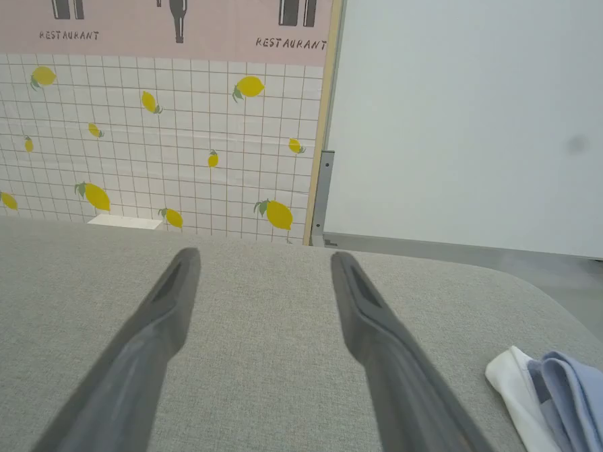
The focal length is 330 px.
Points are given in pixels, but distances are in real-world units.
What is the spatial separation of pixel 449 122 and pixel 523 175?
12.14 inches

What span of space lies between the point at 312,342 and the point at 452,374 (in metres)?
0.124

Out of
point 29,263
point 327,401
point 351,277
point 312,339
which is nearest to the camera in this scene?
point 351,277

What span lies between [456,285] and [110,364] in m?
0.466

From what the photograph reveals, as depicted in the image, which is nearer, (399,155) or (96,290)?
(96,290)

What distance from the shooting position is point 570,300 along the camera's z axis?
1.170 m

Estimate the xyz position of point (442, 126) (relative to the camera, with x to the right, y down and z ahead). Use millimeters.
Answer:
(429, -303, 1086)

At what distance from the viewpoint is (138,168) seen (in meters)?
0.951

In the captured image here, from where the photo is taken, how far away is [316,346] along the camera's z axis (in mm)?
314

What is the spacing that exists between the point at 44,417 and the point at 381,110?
1.071 metres

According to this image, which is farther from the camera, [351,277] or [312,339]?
[312,339]

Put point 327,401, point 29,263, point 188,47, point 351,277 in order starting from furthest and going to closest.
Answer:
point 188,47 > point 29,263 > point 327,401 > point 351,277

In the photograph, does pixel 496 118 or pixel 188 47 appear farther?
pixel 496 118

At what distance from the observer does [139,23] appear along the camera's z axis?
79.1cm

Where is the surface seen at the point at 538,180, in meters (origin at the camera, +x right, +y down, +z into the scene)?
(0.752, -0.146, 1.160)

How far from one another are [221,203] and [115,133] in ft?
1.217

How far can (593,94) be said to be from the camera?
3.458 feet

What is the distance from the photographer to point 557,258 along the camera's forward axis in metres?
1.295

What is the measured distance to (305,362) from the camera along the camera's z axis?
295 millimetres

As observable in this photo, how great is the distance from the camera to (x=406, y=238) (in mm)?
1247

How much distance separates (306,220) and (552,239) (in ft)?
2.861

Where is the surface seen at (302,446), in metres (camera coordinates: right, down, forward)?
(0.001, 0.153, 0.229)

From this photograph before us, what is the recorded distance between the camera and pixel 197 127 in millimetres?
904
